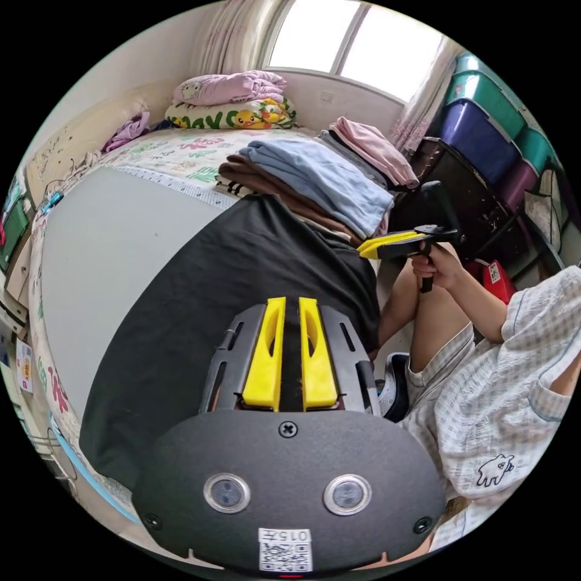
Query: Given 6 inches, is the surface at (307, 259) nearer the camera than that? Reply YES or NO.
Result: NO
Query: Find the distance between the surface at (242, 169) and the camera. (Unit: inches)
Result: 13.7 inches
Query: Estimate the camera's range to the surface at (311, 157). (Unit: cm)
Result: 36.4 centimetres
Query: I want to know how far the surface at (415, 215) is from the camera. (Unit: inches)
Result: 30.5 inches
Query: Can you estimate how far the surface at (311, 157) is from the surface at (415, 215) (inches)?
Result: 31.2 inches
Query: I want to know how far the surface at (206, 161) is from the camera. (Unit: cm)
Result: 43.9 centimetres
